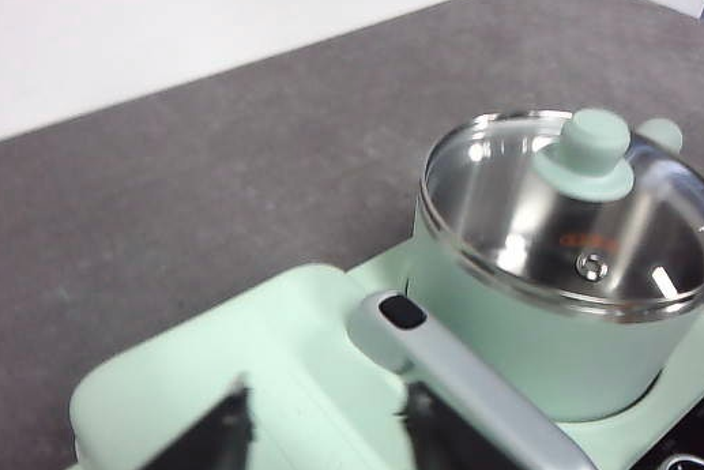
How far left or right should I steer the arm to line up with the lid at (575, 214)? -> right 12.3 cm
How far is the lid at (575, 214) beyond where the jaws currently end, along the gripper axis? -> 19.7 cm
